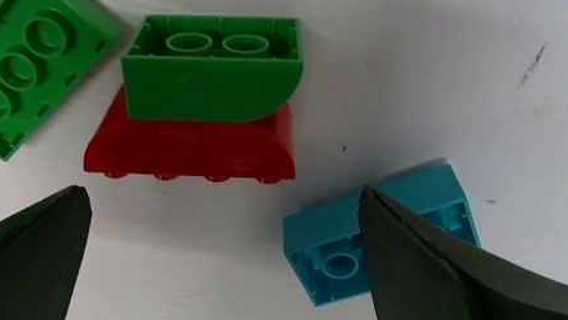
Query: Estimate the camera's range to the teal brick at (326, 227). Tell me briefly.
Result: Looks like 180 mm.
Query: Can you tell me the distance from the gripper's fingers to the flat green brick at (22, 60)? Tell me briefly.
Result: Close to 76 mm.
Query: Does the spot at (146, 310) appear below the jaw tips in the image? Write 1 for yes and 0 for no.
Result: 1.
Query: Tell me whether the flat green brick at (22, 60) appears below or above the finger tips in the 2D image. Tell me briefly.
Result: The flat green brick at (22, 60) appears above the finger tips in the 2D image.
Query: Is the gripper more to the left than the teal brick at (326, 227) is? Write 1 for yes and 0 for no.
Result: 1
